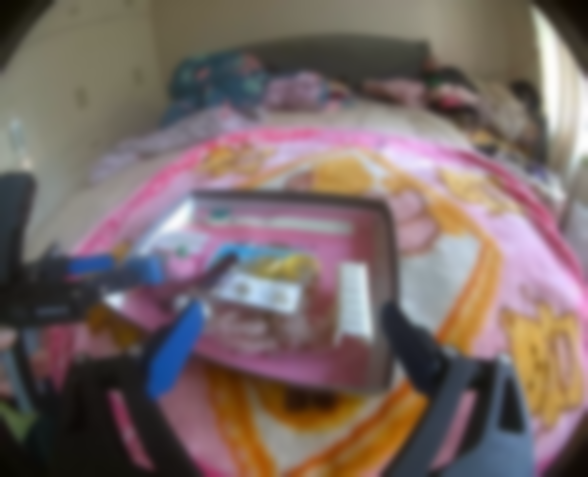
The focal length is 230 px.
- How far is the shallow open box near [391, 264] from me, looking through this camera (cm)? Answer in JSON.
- {"value_cm": 20.0}
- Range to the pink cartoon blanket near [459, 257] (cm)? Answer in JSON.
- {"value_cm": 22.7}
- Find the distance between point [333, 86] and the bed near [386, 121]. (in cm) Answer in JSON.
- {"value_cm": 89.4}
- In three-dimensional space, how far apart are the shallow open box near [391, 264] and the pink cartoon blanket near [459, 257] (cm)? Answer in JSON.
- {"value_cm": 12.0}
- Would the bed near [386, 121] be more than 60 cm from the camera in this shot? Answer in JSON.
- {"value": true}
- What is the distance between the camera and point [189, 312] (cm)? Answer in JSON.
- {"value_cm": 9.7}
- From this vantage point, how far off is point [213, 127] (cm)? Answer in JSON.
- {"value_cm": 78.9}
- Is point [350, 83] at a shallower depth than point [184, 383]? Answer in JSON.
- {"value": false}
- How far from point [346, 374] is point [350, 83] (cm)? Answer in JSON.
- {"value_cm": 198.6}
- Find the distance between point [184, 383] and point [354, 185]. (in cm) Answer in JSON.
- {"value_cm": 37.8}
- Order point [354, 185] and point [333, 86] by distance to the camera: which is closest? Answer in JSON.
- {"value": "point [354, 185]"}
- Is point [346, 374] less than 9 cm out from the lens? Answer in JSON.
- {"value": false}
